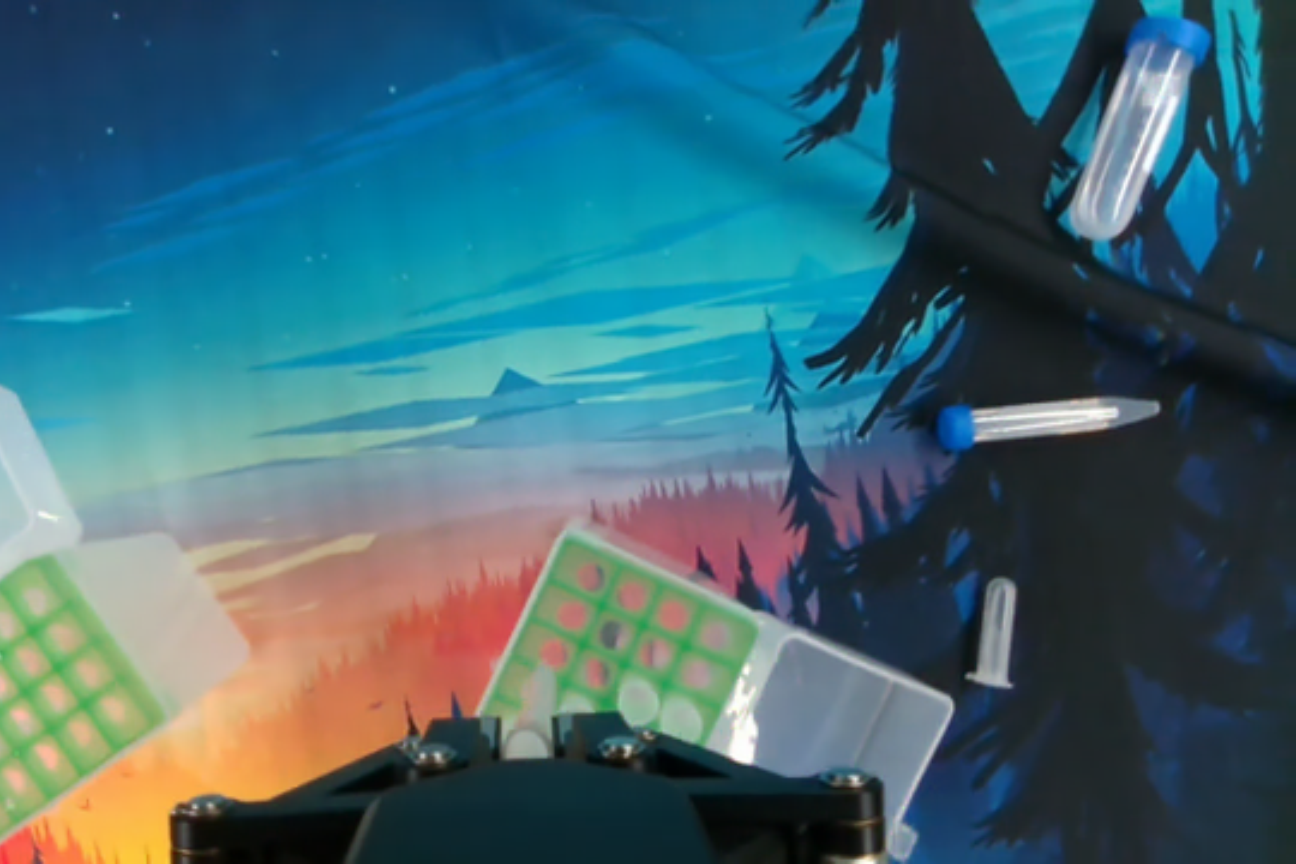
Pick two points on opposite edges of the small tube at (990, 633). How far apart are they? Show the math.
Real size ≈ 5.3 cm
Edge pixels: (988, 685), (994, 579)
Apparent size = √((994 - 988)² + (685 - 579)²) = 106 px
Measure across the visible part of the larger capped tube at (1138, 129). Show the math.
Real size ≈ 3.2 cm
Edge pixels: (1101, 114), (1165, 141)
Apparent size = √((1165 - 1101)² + (141 - 114)²) = 69 px
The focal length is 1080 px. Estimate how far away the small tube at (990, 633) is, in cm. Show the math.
Distance = focal length × real size / apparent size = 1080 × 5.3 / 106 = 54.0 cm
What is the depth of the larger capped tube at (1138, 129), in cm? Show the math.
Distance = focal length × real size / apparent size = 1080 × 3.2 / 69 = 50.1 cm
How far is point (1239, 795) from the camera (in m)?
0.545
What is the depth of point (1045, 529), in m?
0.546
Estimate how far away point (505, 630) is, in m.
0.560
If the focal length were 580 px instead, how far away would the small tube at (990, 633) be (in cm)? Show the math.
Distance = focal length × real size / apparent size = 580 × 5.3 / 106 = 29.0 cm
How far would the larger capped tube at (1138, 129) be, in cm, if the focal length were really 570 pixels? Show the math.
Distance = focal length × real size / apparent size = 570 × 3.2 / 69 = 26.4 cm
